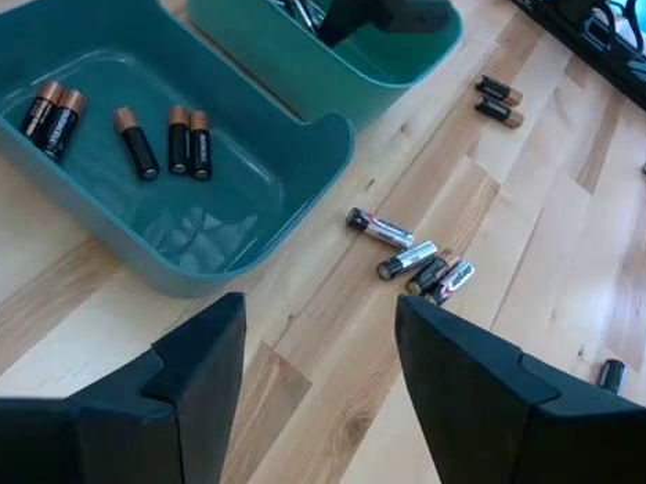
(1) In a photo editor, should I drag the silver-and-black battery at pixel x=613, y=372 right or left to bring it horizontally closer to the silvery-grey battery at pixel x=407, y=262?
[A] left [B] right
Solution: A
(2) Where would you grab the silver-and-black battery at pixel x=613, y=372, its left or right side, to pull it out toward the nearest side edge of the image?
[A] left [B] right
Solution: B
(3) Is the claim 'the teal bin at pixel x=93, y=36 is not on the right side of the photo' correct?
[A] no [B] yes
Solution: B
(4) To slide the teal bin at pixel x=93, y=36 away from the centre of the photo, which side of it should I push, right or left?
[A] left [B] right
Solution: B
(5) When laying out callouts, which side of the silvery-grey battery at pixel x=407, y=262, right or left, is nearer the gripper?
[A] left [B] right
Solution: A
